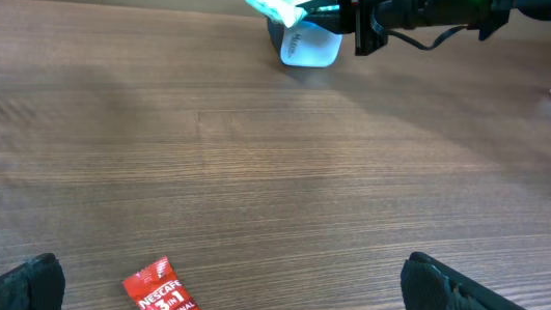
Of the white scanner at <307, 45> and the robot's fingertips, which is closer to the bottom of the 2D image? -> The robot's fingertips are closer to the bottom edge than the white scanner at <307, 45>.
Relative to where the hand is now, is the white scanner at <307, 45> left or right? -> Right.
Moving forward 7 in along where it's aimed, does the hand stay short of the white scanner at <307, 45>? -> yes
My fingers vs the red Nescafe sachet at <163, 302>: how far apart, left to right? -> Close to 4.6 cm to the left.
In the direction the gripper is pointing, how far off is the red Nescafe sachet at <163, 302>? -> Around 7.9 cm to go.
